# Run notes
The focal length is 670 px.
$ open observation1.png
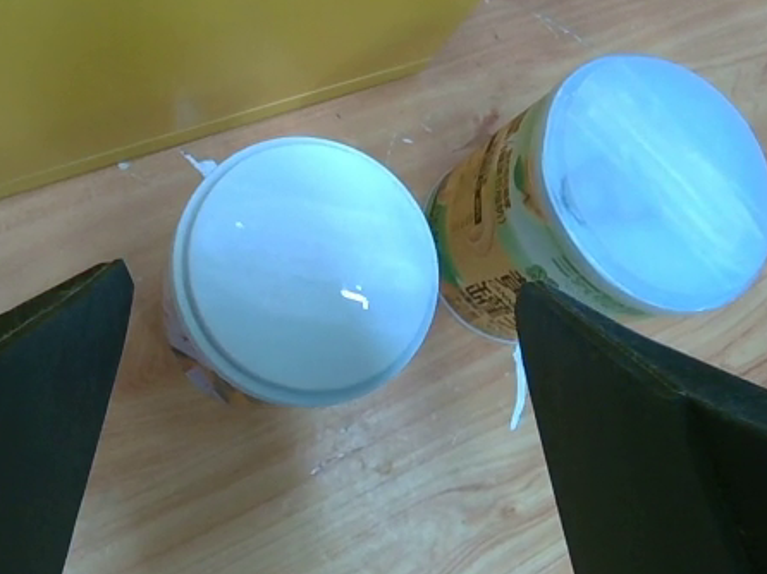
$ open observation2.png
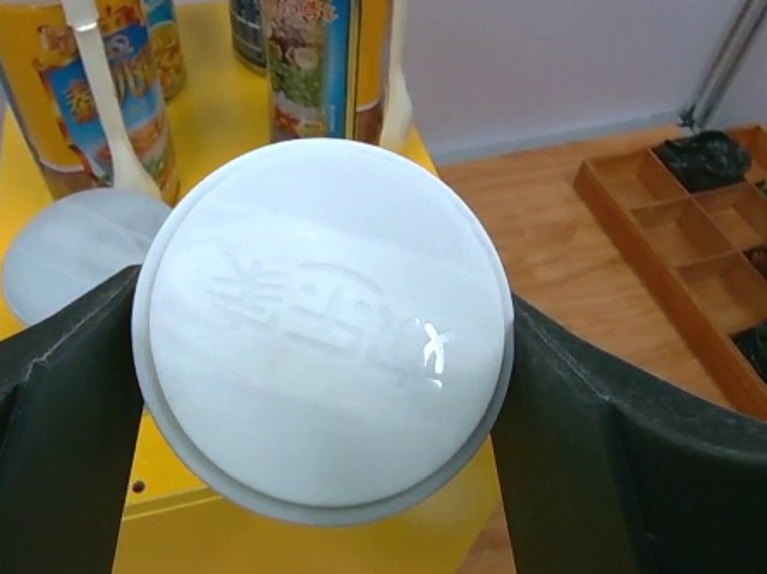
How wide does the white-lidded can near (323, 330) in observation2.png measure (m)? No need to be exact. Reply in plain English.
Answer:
I'd put it at 0.06 m.
